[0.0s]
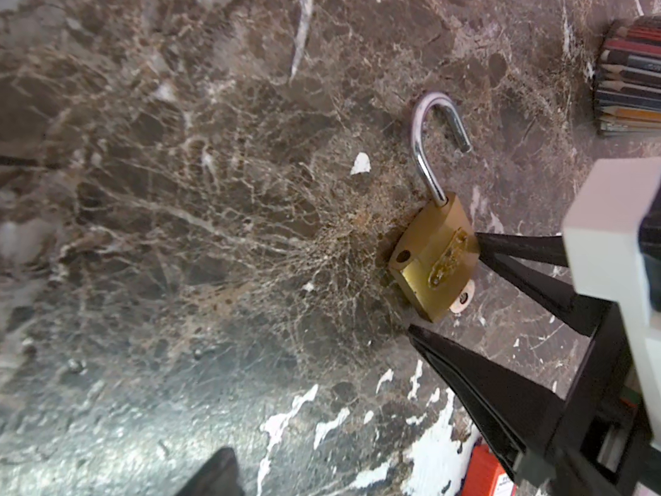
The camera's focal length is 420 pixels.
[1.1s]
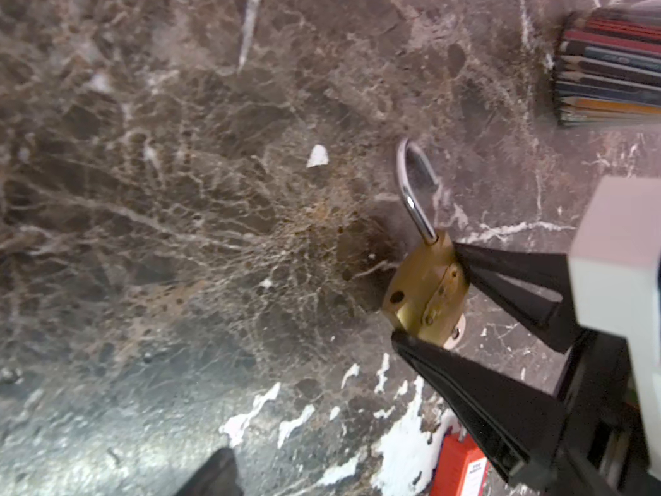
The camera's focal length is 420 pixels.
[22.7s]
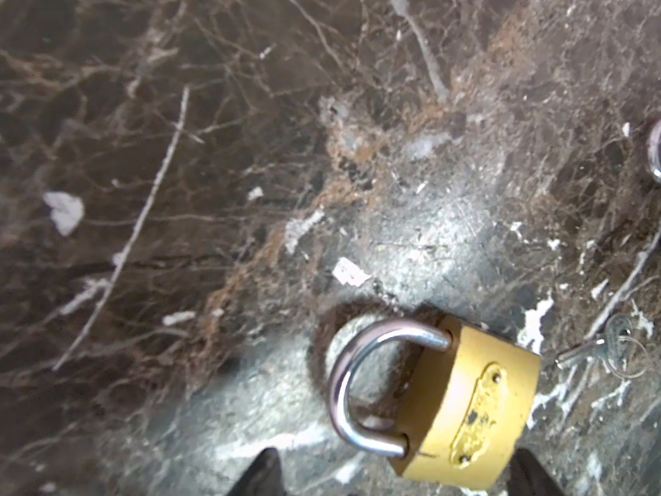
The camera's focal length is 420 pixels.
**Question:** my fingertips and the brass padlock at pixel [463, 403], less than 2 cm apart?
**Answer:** no

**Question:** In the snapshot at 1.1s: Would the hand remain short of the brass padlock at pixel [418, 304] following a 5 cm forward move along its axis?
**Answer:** yes

